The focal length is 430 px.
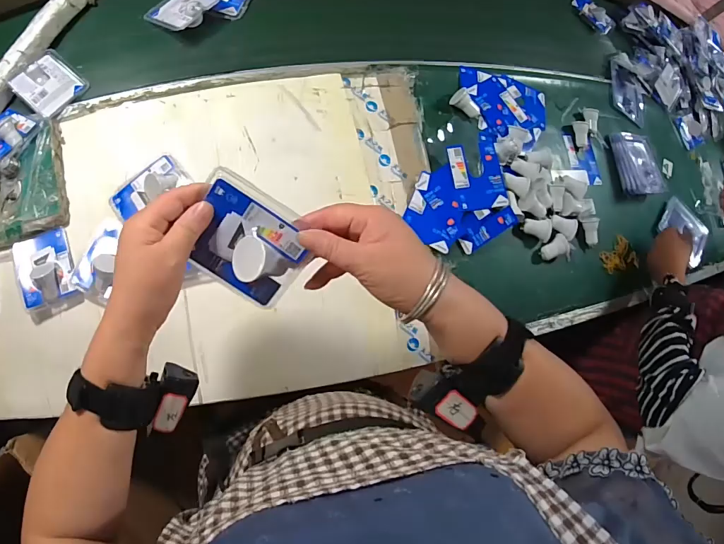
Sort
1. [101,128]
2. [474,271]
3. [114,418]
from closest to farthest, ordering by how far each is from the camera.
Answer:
[114,418], [101,128], [474,271]

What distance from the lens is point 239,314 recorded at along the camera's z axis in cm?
49.3

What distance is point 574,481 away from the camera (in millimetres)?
270

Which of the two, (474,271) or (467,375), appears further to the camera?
(474,271)

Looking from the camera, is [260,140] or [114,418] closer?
[114,418]

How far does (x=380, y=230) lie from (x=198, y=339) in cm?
28.0

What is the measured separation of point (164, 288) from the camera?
28.7cm

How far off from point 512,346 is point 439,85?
0.426 m

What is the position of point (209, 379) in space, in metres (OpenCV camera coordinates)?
(-0.175, 0.127, 0.475)

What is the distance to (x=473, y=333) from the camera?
314mm

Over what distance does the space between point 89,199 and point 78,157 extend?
0.206ft

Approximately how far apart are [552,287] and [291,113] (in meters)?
0.451

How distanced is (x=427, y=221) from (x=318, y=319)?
191mm

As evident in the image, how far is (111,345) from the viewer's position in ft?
0.882

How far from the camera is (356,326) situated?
53.0 cm

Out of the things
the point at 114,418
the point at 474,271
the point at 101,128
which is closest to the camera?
the point at 114,418

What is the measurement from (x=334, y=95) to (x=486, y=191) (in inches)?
9.40

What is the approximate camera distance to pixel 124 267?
276 millimetres

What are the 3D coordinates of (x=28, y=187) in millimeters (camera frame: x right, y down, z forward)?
(-410, -111, 418)

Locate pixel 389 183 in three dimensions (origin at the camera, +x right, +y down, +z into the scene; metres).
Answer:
(0.039, -0.115, 0.562)

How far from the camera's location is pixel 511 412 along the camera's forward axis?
1.066 ft

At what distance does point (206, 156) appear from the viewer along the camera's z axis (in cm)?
50.0
